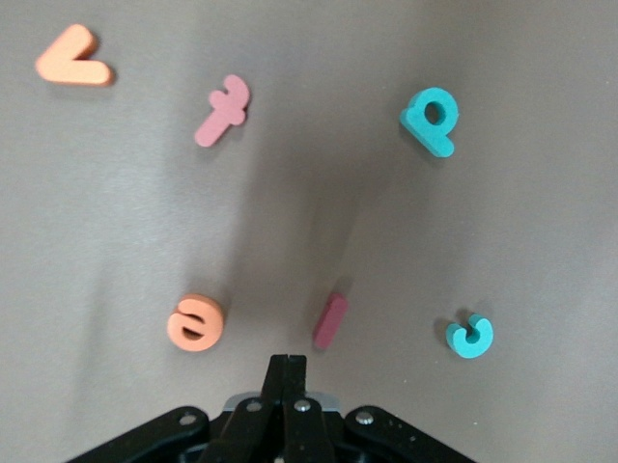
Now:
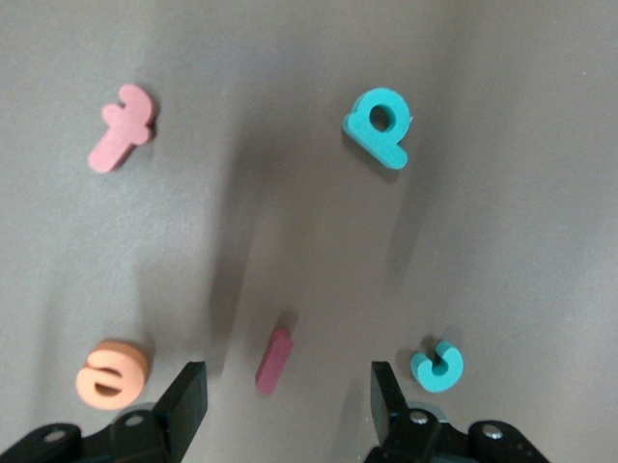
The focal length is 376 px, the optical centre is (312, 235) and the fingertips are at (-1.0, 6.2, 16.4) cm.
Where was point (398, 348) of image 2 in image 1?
[436, 317]
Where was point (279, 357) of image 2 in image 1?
[335, 318]
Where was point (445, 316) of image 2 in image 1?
[478, 292]
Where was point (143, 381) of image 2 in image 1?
[221, 329]
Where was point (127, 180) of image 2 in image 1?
[221, 155]
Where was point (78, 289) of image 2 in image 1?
[172, 246]
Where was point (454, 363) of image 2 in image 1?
[485, 332]
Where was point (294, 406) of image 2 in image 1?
[343, 363]
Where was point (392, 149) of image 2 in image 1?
[441, 139]
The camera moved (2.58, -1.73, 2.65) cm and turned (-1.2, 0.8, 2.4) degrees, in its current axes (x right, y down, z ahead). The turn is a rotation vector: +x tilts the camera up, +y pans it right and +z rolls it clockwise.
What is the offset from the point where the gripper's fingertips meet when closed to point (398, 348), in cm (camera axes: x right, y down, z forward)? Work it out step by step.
Match in image 1: (436, 317)
Lens distortion: small
Without the rotation = (436, 317) rotated by (1.2, -0.8, -2.4) degrees = (433, 303)
Shift in y = 303 - 348 = -45 px
Pixels from centre = 303 - 235 = 68 px
Depth = (focal length * move down - pixels from centre * move ahead) / shift = (376 * (-1.73) - 68 * 2.65) / (-45) = (-650.48 - 180.2) / (-45) = -830.68 / (-45) = 18.5 cm
Right of the camera = (x - centre x) * depth / focal length = (398 - 312) * 18.5 / 376 = 4.2 cm
Down from the camera = (y - centre y) * depth / focal length = (348 - 235) * 18.5 / 376 = 5.6 cm
From the fingertips = (right, down, depth) - fingertips = (4.2, 5.6, 18.5) - (-1.0, 6.2, 16.4) = (5.2, -0.6, 2.1) cm
Between the fingers? no
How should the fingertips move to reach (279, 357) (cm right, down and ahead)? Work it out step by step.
Match in image 1: (335, 318)
Lens distortion: small
Without the rotation = (335, 318) rotated by (1.2, -0.8, -2.4) degrees = (333, 309)
Shift in x = 333 - 279 = 54 px
Pixels from centre = 333 - 312 = 21 px
Depth = (focal length * move right - pixels from centre * move ahead) / shift = (376 * 2.58 - 21 * 2.65) / 54 = (970.08 - 55.65) / 54 = 914.43 / 54 = 16.9 cm
Right of the camera = (x - centre x) * depth / focal length = (279 - 312) * 16.9 / 376 = -1.5 cm
Down from the camera = (y - centre y) * depth / focal length = (357 - 235) * 16.9 / 376 = 5.5 cm
From the fingertips = (right, down, depth) - fingertips = (-1.5, 5.5, 16.9) - (-1.0, 6.2, 16.4) = (-0.5, -0.7, 0.5) cm
Between the fingers? maybe
